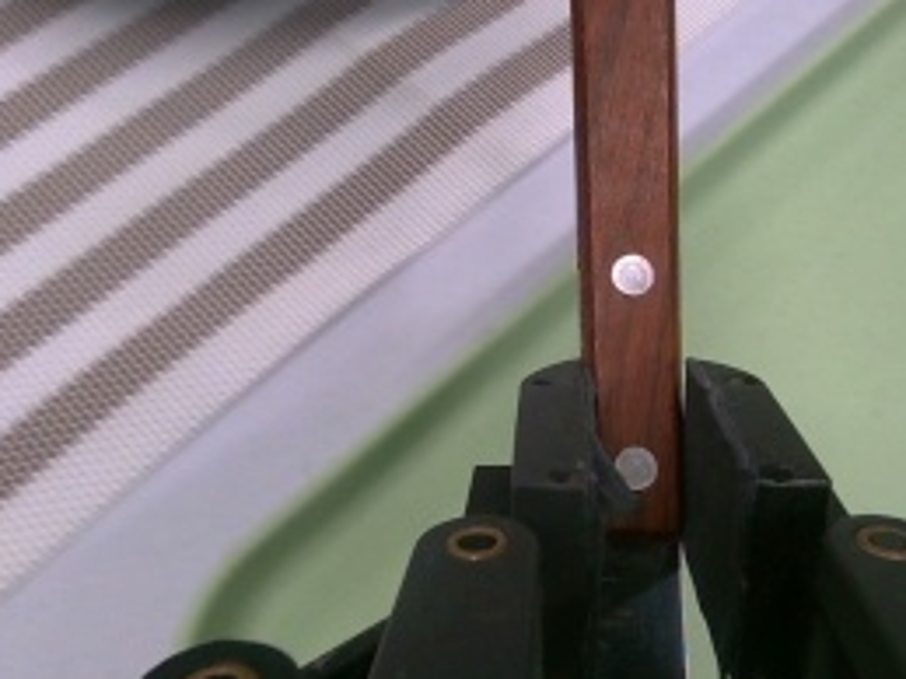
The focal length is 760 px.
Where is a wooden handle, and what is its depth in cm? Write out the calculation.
Location: (634, 400)
Opposite edges: (582, 267), (676, 264)
Size in pixels = √((676 − 582)² + (267 − 264)²) = 94 px
Actual size ≈ 1.2 cm
Distance = focal length × actual size / size in pixels = 760 × 1.2 / 94 = 9.7 cm
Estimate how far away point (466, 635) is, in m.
0.061
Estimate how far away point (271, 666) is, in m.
0.061
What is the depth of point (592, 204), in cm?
9.9
